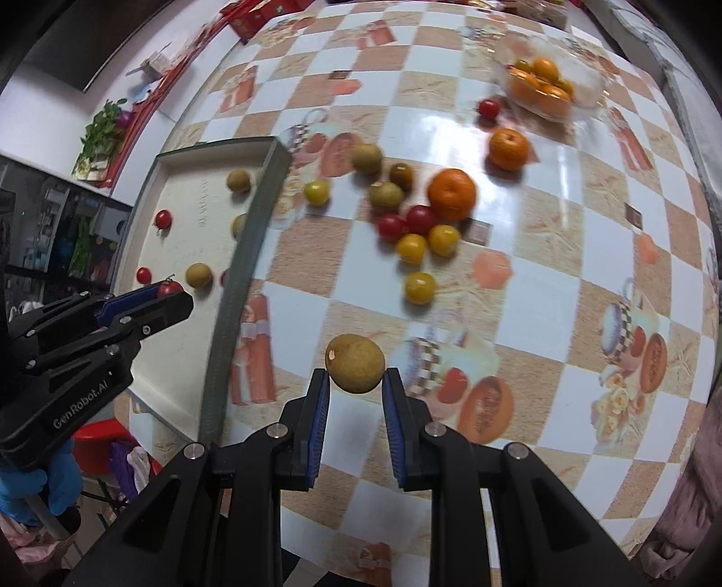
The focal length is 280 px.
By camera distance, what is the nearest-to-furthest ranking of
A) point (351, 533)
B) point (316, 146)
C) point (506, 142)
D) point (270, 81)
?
point (506, 142)
point (351, 533)
point (316, 146)
point (270, 81)

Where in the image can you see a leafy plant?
[102,131]

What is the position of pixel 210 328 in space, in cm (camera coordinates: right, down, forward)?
(-13.6, 1.9, 23.9)

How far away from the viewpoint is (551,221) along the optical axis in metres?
0.17

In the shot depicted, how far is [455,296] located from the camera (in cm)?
18.9

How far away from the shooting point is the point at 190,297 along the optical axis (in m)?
0.15

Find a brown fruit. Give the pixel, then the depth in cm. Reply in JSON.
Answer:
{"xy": [354, 362], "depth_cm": 10.8}

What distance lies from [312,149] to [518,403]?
28.3cm

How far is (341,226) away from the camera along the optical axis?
21.8cm

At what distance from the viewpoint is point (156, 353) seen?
257 mm

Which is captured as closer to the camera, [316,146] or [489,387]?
[489,387]

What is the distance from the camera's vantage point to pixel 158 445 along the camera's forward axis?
252 millimetres

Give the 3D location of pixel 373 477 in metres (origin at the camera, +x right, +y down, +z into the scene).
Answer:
(0.015, 0.134, 0.190)

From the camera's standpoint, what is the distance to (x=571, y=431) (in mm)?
151

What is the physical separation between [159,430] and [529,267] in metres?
0.42

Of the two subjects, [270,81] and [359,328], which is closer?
[359,328]

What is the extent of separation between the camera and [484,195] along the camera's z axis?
18.9cm

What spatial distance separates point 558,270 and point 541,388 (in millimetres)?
89

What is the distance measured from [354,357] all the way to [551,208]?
0.20 meters
